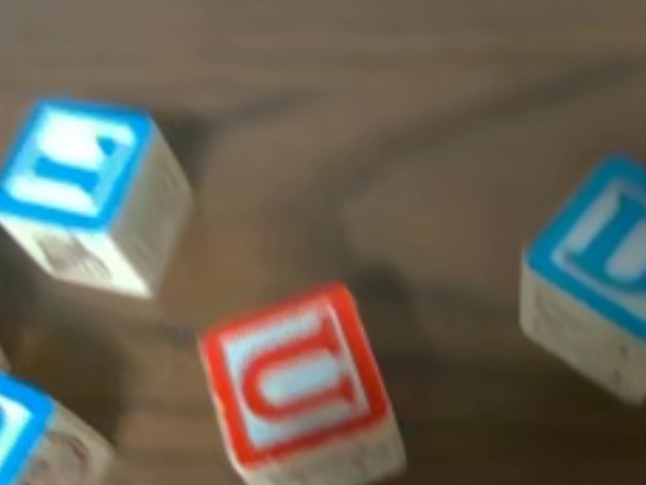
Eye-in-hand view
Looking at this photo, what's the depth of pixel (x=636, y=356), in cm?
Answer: about 16.5 centimeters
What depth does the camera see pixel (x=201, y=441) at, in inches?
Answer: about 7.7 inches
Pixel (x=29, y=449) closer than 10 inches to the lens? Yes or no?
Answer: yes
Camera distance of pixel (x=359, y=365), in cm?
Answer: about 16.5 centimeters
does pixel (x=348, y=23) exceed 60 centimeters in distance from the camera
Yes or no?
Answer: no
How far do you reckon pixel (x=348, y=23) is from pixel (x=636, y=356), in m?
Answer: about 0.124 meters
